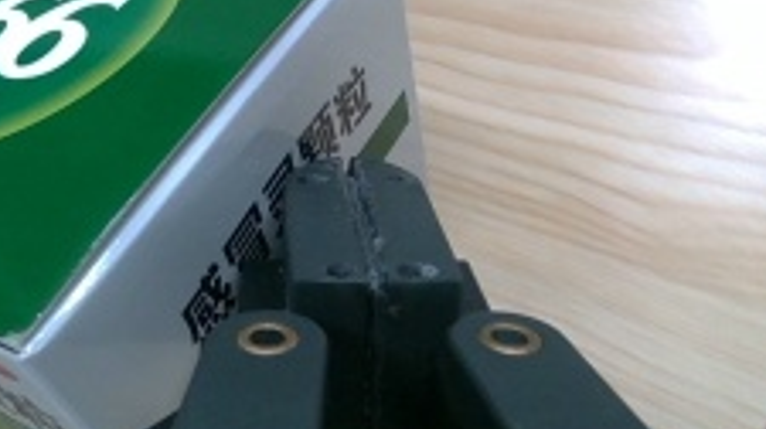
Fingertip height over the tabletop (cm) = 4.9
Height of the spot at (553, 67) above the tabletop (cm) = 0.0
